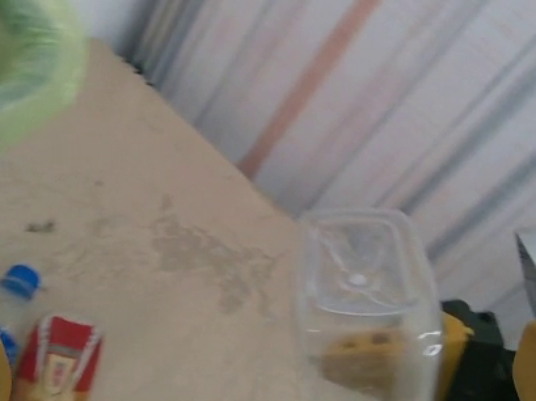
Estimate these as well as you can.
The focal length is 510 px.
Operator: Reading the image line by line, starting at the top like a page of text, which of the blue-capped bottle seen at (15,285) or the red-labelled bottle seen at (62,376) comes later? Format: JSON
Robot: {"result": "the red-labelled bottle"}
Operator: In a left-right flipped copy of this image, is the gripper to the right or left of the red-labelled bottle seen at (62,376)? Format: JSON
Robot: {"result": "left"}
